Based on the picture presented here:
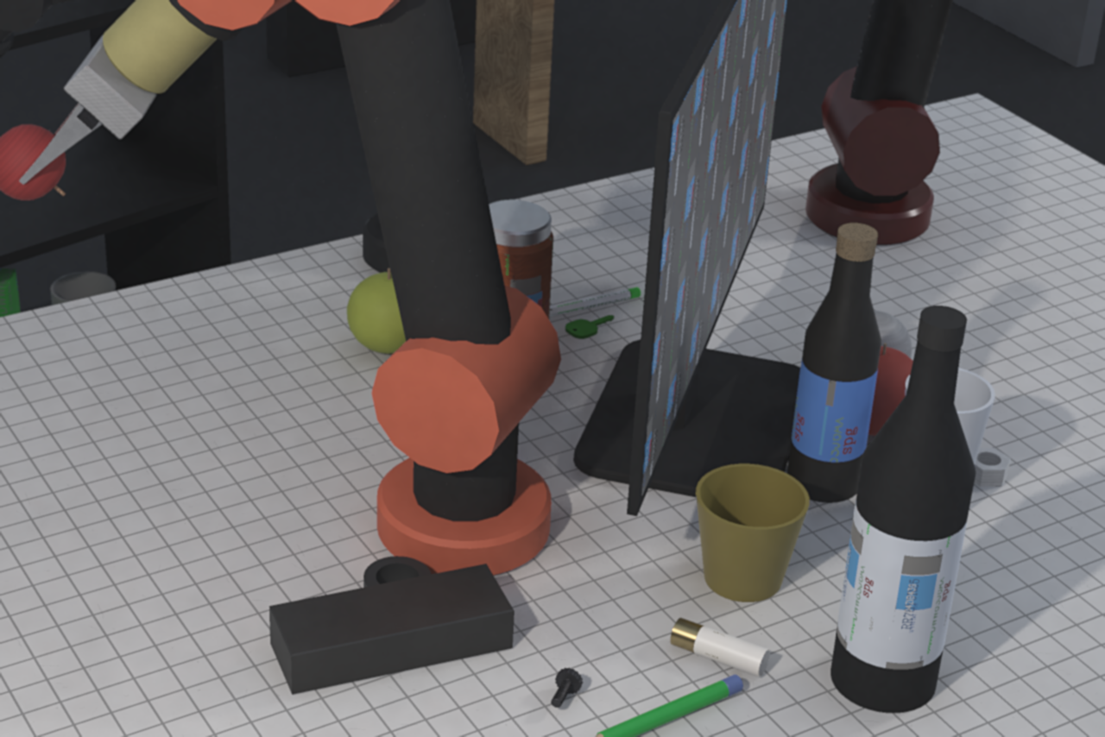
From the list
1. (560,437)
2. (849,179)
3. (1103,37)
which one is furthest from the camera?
(1103,37)

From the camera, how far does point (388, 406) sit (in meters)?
1.54

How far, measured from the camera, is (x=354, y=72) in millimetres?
1441

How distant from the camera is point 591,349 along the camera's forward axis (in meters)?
1.88

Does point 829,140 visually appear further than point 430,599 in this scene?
Yes

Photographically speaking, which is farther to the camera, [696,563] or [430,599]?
[696,563]

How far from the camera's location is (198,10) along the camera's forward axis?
1537 millimetres

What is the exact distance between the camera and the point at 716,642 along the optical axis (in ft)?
4.95

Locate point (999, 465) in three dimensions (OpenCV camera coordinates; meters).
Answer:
(0.366, 0.080, 1.724)

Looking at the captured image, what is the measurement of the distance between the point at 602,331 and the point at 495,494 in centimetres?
35.9

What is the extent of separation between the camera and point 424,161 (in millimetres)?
1454

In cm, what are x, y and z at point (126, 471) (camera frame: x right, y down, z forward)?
(-34.2, 8.3, 168.8)

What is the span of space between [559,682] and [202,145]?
4.296 feet

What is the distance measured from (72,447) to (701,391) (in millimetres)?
530

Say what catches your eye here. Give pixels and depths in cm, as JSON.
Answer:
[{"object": "battery", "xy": [720, 646], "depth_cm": 150.7}, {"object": "monitor", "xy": [699, 278], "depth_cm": 162.3}]

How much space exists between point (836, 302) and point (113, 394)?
61.7cm

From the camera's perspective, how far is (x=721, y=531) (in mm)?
1543

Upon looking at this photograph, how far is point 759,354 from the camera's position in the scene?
6.202 ft
